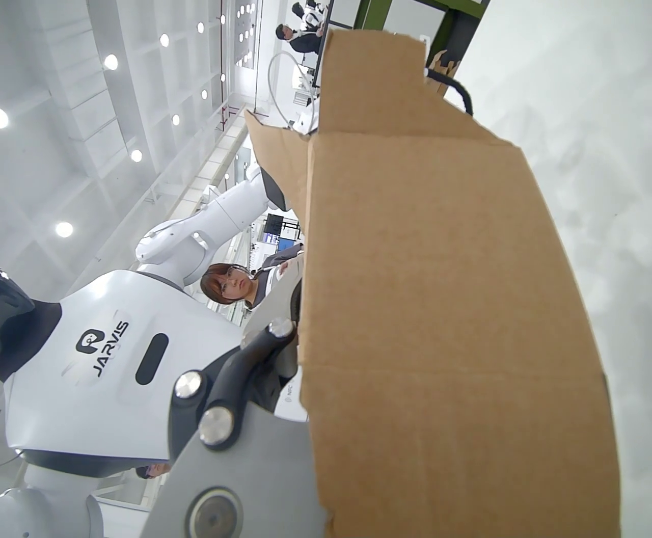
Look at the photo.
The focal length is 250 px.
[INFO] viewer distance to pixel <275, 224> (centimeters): 593.3
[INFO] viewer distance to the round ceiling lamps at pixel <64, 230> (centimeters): 362.2
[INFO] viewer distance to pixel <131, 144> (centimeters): 445.2
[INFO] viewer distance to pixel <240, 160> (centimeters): 622.6
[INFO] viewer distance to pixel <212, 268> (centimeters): 106.8
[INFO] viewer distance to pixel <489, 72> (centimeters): 36.1
